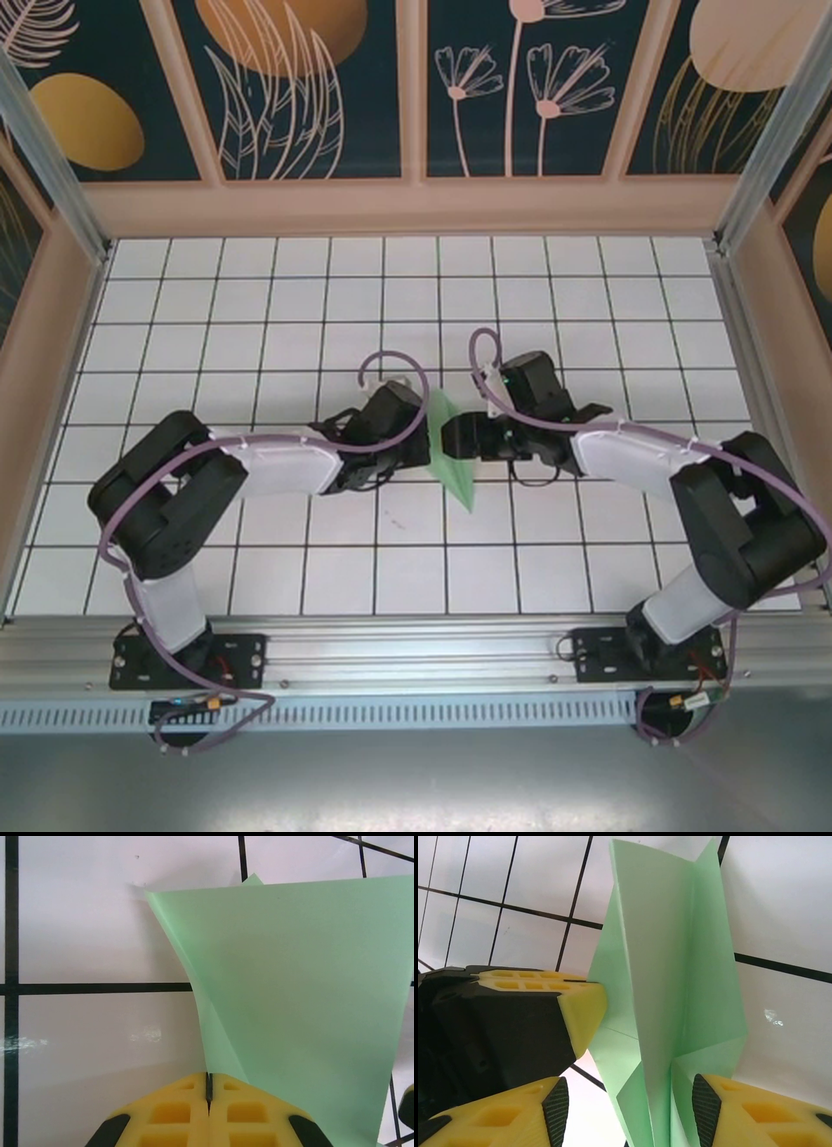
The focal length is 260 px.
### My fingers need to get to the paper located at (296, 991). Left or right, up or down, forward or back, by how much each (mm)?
48 right / 11 up / 57 forward

